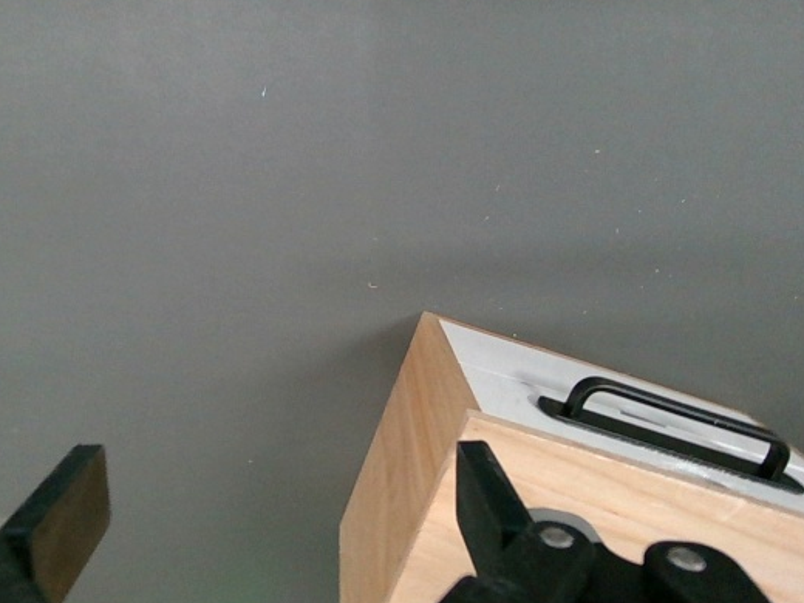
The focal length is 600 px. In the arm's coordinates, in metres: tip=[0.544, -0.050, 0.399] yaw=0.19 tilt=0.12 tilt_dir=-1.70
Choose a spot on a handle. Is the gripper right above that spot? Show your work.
Handle: at (772, 469)
Going straight down, the gripper lands at: (326, 234)
Offset right in the image ≈ 0.325 m
Offset up in the image ≈ -0.153 m
Image right, in the arm's axes = (cos(yaw), sin(yaw)) = (cos(0.19), sin(0.19)) = (0.982, 0.189)
Image up, in the arm's axes = (-sin(yaw), cos(yaw)) = (-0.189, 0.982)
Move = offset right × image right + offset up × image up = 0.325 × (0.982, 0.189) + (-0.153) × (-0.189, 0.982) = (0.348, -0.089) m
Goal = tip + move = (0.544, -0.050) + (0.348, -0.089) = (0.892, -0.139) m
Length of the move = √(0.348² + (-0.089)²) = 0.359 m
Lined up (within 0.02 m)? 0.359 ≥ 0.02, so no
